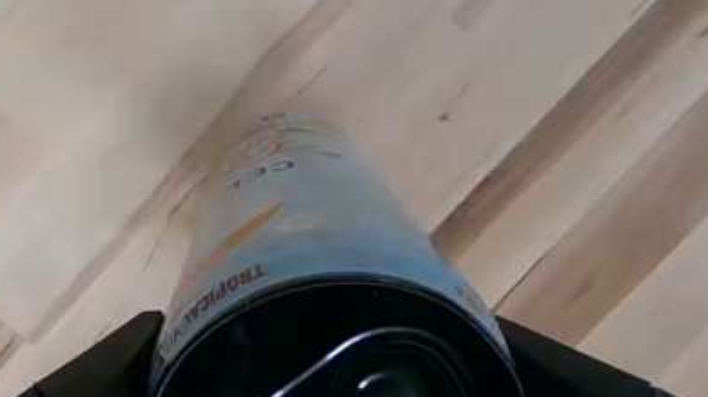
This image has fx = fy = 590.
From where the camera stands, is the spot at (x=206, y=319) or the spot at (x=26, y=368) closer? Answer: The spot at (x=206, y=319)
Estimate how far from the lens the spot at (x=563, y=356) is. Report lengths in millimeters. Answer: About 90 millimetres
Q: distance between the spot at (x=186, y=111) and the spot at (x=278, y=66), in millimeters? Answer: About 40 millimetres
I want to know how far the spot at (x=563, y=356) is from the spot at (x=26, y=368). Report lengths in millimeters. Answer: About 214 millimetres
